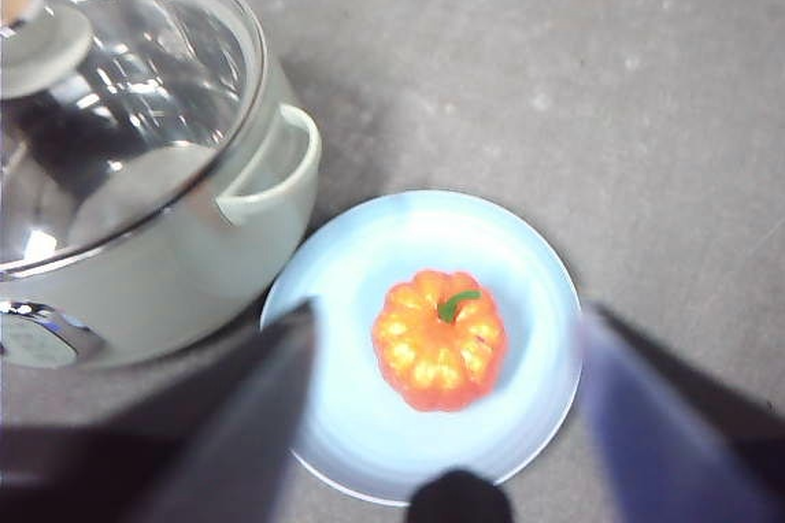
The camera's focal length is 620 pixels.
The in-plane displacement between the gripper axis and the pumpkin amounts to 0 centimeters to the left and 13 centimeters down.
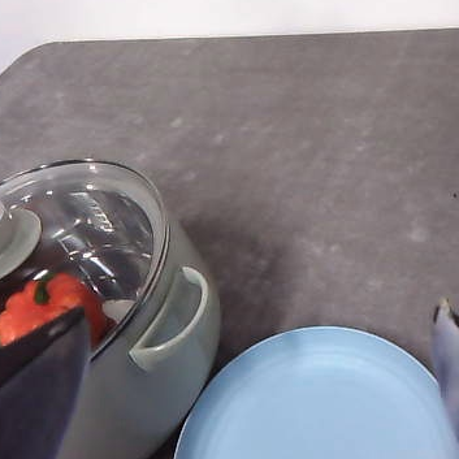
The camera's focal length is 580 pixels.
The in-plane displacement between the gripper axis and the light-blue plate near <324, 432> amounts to 5 centimeters to the right and 23 centimeters down.
